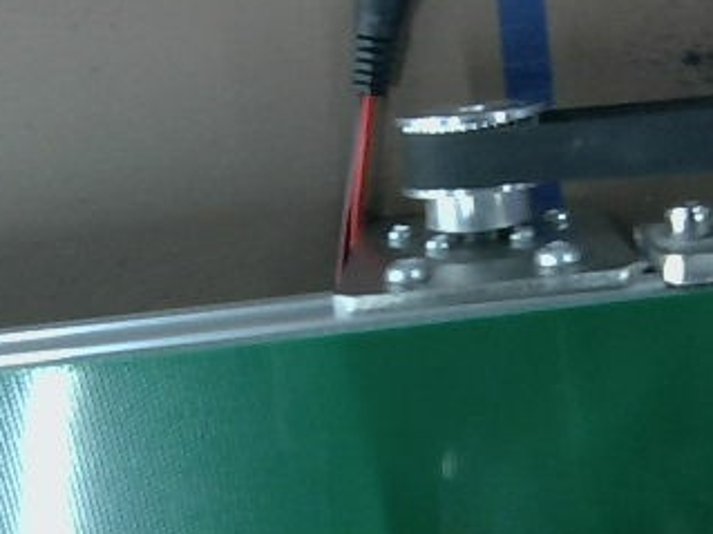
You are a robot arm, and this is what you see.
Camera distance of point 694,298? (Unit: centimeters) roughly 15.7 cm
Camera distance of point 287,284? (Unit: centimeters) roughly 23.3 cm
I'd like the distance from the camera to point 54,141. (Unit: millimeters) roughly 230 mm
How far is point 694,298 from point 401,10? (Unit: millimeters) roughly 93 mm
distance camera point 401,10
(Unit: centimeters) roughly 21.6 cm
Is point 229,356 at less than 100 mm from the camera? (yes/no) no
